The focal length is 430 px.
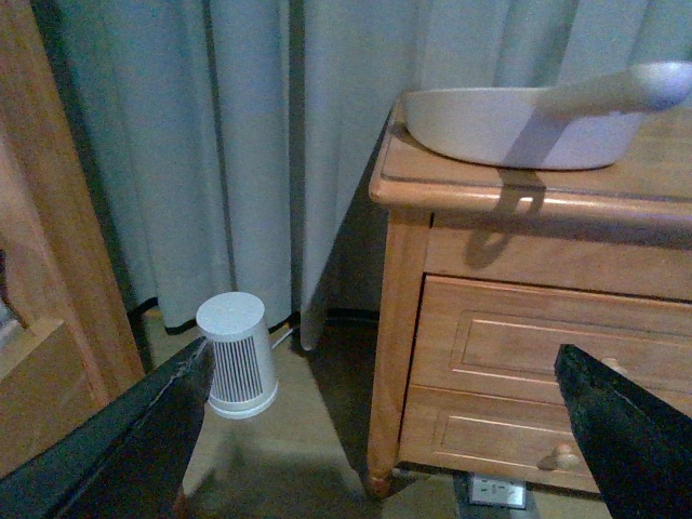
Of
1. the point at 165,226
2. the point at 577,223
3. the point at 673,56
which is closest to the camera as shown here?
the point at 577,223

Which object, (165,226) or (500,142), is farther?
(165,226)

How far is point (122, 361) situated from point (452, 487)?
0.504 metres

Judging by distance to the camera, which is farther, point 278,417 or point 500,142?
point 278,417

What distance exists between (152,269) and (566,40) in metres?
0.750

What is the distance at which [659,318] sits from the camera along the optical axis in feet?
1.175

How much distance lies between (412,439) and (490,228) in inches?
11.65

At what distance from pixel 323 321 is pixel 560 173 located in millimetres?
565

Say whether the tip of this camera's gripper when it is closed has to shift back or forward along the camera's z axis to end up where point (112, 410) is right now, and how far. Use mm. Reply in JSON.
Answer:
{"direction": "back", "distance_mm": 25}

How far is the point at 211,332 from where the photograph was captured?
0.683 meters

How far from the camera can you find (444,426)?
497mm

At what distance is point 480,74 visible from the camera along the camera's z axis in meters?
0.629

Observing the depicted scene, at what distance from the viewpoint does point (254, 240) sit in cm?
75.4

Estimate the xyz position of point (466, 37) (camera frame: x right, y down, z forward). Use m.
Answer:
(0.172, -0.325, 0.610)

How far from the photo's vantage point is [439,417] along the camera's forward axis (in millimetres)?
491

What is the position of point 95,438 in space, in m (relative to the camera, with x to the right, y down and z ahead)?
(-0.041, 0.028, 0.069)

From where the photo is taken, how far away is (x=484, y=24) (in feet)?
1.957

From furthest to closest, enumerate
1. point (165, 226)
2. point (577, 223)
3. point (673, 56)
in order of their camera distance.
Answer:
point (165, 226) → point (673, 56) → point (577, 223)

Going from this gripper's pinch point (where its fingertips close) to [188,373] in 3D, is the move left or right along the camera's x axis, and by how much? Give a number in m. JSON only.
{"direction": "left", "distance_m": 0.041}

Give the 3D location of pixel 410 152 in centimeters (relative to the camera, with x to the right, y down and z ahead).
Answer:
(6.1, -10.5, 40.4)

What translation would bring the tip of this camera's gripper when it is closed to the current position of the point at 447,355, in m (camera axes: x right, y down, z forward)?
(0.093, 0.068, 0.330)

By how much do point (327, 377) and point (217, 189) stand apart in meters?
0.409

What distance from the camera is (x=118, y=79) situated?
614 millimetres

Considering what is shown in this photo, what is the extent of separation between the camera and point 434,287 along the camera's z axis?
15.24 inches

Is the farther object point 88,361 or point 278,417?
point 278,417

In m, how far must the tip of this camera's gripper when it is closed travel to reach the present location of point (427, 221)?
0.264

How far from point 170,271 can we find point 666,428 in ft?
2.603
